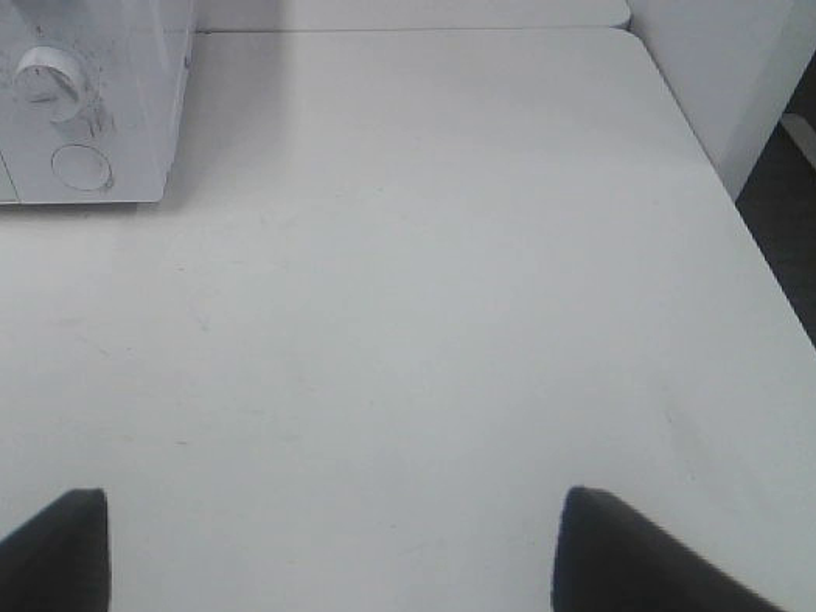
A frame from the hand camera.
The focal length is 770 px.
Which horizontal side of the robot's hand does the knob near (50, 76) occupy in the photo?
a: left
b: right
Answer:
a: left
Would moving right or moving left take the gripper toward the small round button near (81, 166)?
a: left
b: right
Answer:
a: left
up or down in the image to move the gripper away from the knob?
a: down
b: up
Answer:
a: down
